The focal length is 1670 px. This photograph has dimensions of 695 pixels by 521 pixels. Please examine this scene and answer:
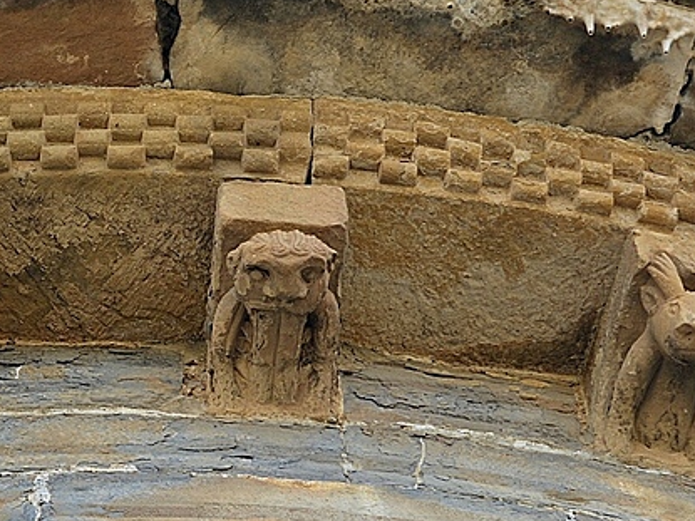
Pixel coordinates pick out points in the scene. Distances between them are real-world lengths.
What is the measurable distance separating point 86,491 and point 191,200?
89 centimetres

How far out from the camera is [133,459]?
354 centimetres

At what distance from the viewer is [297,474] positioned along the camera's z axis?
3528 millimetres

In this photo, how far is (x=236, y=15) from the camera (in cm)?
409

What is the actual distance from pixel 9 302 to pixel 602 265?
1448 millimetres

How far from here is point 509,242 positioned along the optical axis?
13.4 feet

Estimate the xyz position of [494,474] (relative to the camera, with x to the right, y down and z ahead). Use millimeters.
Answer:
(323, 471, 3681)

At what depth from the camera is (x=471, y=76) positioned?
4183 millimetres

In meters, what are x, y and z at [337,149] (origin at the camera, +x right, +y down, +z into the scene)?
(-0.02, -0.27, 4.08)

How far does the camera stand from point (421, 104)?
4199 mm

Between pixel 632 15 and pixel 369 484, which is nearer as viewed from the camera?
pixel 369 484

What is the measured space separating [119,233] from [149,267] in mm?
112

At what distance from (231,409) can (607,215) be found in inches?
41.5

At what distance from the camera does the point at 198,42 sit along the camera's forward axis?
13.5ft

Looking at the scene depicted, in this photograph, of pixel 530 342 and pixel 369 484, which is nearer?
pixel 369 484

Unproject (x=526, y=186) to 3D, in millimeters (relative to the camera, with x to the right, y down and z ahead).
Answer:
(435, -179, 4097)

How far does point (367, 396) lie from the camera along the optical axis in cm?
396

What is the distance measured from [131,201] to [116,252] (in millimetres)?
131

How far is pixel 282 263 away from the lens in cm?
361

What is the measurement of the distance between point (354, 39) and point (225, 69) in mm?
326
